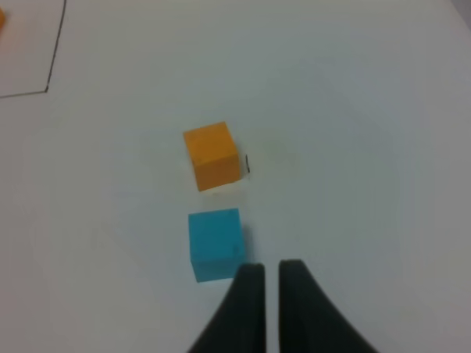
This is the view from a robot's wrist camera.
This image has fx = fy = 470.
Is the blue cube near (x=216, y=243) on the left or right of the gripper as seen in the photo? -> Left
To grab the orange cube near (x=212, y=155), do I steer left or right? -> Left
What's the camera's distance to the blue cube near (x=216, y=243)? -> 35.2 cm
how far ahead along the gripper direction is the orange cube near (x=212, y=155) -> 27.3 cm
